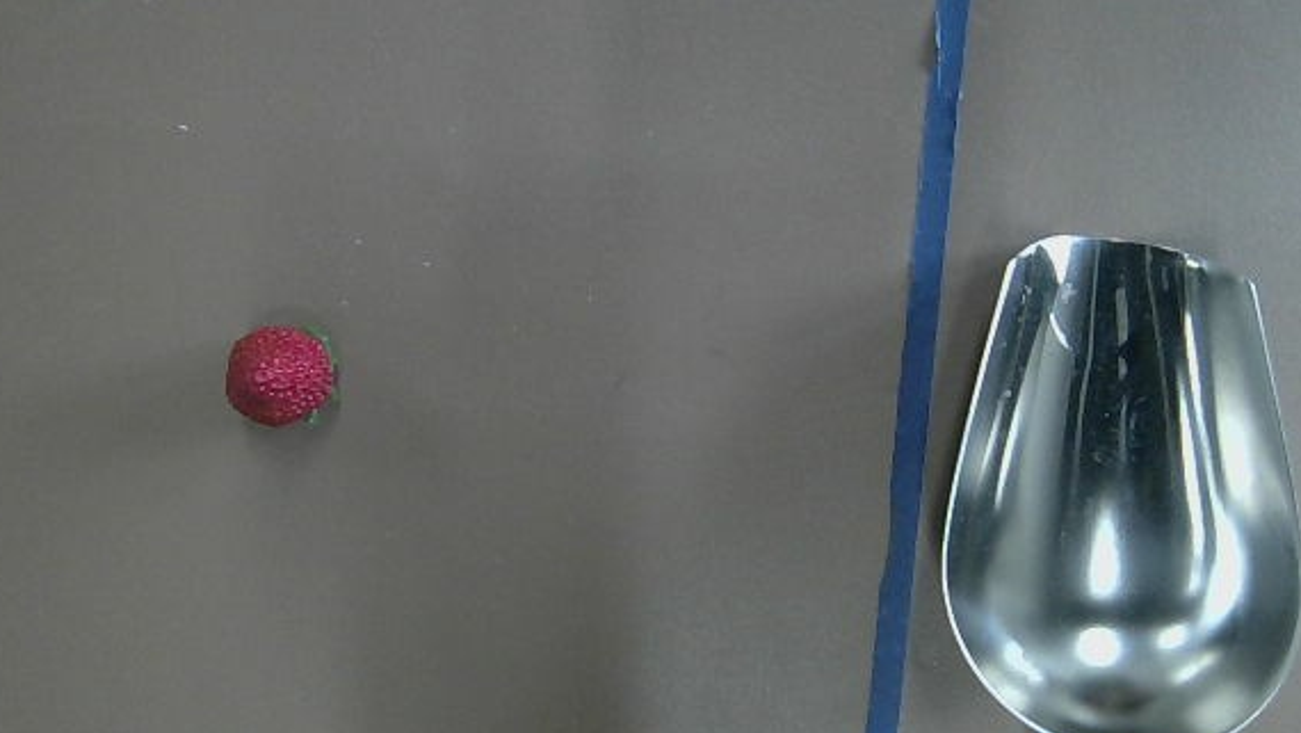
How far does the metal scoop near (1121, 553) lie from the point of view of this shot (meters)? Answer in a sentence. The distance between the lens and the metal scoop near (1121, 553) is 0.306 meters.
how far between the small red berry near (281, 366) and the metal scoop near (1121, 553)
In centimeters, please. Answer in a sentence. The distance from the small red berry near (281, 366) to the metal scoop near (1121, 553) is 25.5 centimeters.
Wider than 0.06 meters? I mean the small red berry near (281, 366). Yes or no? no
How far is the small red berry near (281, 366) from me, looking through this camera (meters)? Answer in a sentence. From where the picture was taken, the small red berry near (281, 366) is about 0.322 meters away.
